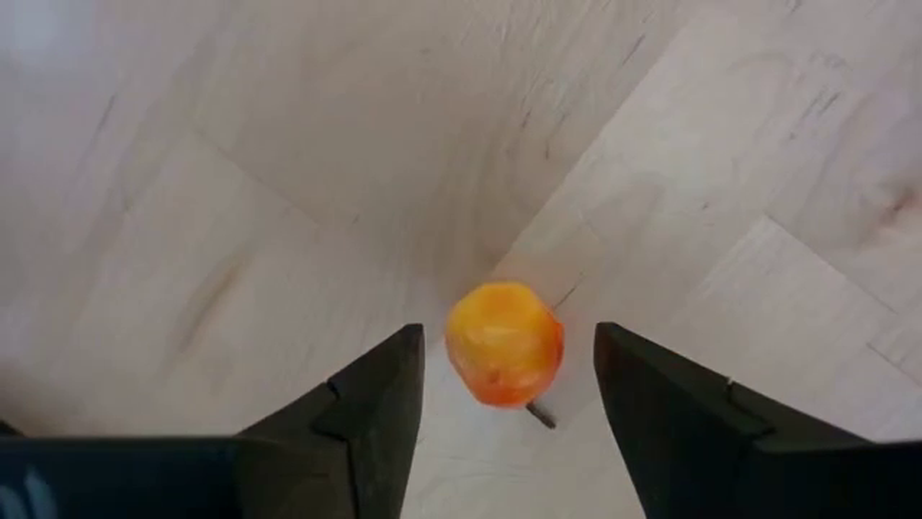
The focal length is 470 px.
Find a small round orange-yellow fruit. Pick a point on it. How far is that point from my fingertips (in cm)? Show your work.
Where the fingertips would meet: at (508, 343), depth ~ 10.9 cm
Small round orange-yellow fruit: at (504, 333), depth ~ 11.3 cm
Forward = object depth - fingertip depth = 11.3 - 10.9 = 0.4 cm
Right of the fingertips ~ 0.0 cm
Down from the fingertips ~ -0.2 cm
Distance = sqrt(forward**2 + right**2 + down**2) = sqrt(0.4**2 + 0.0**2 + (-0.2)**2) = 0.4 cm
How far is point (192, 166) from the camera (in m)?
0.135
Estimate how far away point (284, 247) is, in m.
0.137
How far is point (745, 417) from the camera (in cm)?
6.2
